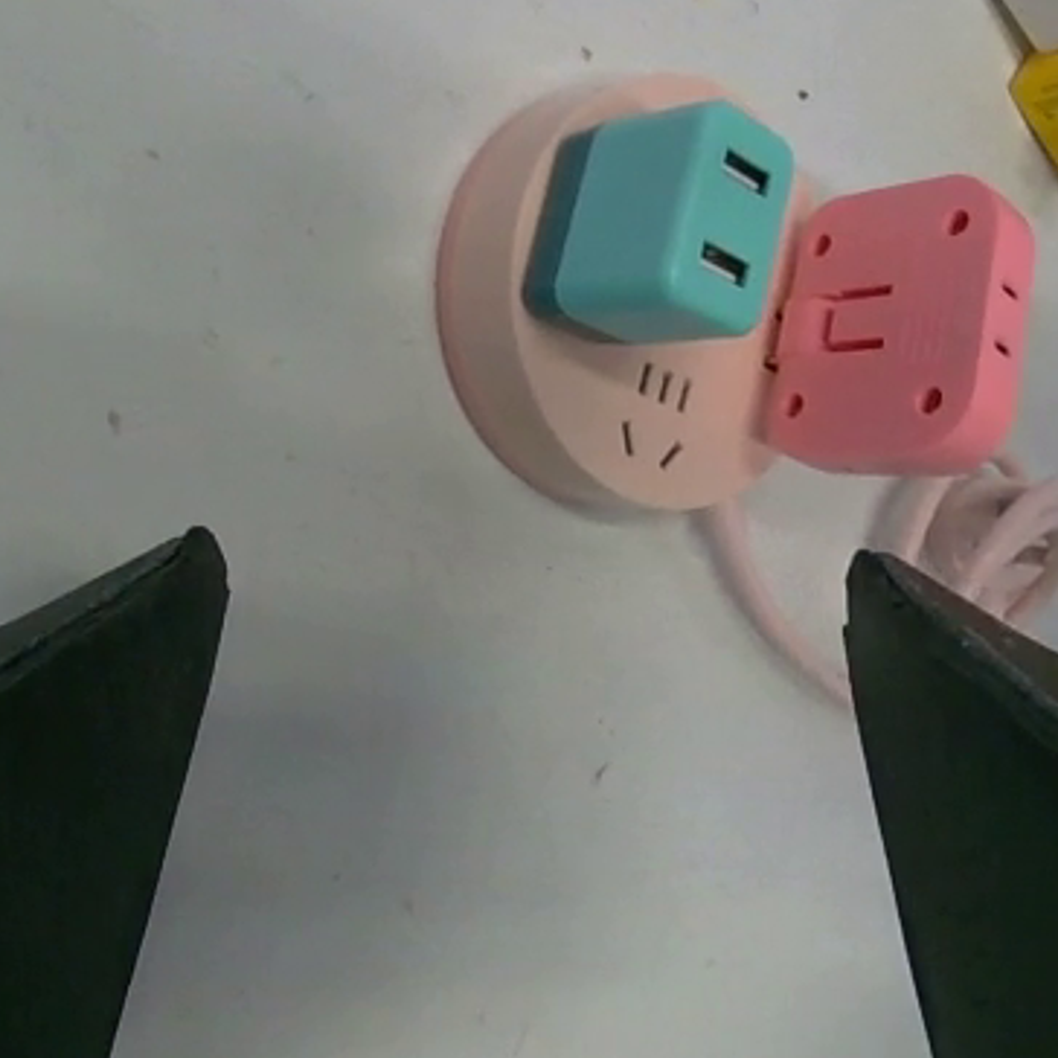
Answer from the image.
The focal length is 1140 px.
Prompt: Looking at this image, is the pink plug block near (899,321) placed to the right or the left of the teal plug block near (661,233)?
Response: right

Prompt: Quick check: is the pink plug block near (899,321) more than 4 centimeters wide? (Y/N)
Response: Y

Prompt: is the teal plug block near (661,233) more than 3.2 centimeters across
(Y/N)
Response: Y

